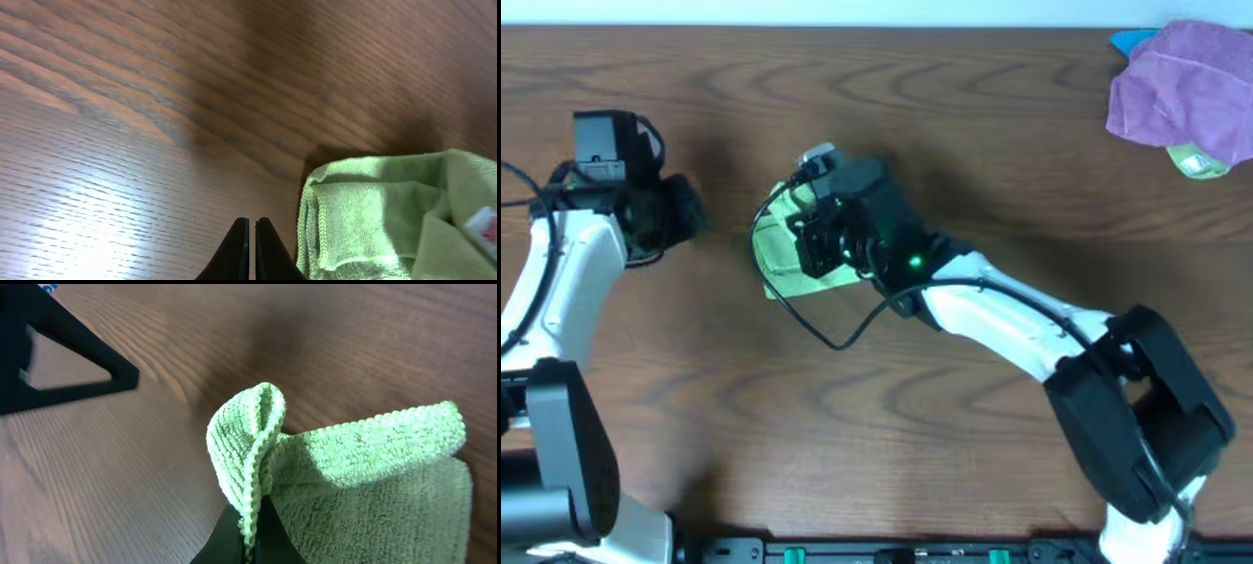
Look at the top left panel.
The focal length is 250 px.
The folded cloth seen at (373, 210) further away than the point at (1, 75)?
yes
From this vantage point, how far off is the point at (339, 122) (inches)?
The point at (339, 122) sits about 8.0in away.
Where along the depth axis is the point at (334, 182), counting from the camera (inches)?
It's 7.4in away.
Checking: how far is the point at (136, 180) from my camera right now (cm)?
I'd say 16.3cm.
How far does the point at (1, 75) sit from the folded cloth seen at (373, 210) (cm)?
Best guess: 25.1cm.
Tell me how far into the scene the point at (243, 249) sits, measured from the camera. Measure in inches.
The camera is 2.8in from the point at (243, 249).
